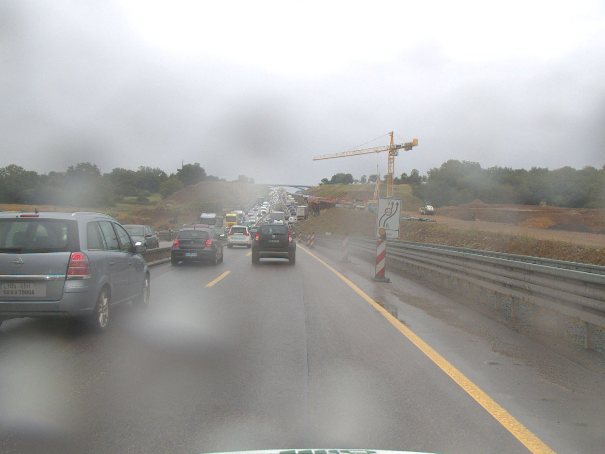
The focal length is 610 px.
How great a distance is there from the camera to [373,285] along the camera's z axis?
59.0ft

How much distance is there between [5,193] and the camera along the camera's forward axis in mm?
7148

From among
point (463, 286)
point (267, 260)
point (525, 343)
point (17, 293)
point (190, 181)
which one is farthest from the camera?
point (267, 260)

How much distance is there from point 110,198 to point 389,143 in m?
11.8

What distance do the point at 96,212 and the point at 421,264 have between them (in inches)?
547

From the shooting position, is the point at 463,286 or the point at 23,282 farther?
the point at 463,286

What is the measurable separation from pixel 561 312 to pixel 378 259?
28.5ft

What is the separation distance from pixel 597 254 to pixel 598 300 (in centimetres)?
1870

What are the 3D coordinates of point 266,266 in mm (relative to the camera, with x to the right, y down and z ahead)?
(-1403, 1487, 23881)

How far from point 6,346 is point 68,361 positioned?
0.71 m

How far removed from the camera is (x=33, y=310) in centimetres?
713

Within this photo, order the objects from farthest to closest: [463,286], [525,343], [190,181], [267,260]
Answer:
[267,260], [190,181], [463,286], [525,343]

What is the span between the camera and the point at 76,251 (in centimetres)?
731

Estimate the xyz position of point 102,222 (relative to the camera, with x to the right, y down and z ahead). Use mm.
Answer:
(-2448, -54, 7444)

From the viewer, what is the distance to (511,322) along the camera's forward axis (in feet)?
34.5

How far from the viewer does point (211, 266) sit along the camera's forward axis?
74.4ft

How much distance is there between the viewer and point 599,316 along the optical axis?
7.94 m

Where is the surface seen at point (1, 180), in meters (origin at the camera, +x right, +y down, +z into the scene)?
(-3.62, -0.53, 7.29)

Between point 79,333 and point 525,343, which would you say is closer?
point 79,333

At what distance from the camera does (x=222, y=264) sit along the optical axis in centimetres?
2397

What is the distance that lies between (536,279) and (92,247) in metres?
7.01

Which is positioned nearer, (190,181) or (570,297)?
(570,297)

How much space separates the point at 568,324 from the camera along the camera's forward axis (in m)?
9.77
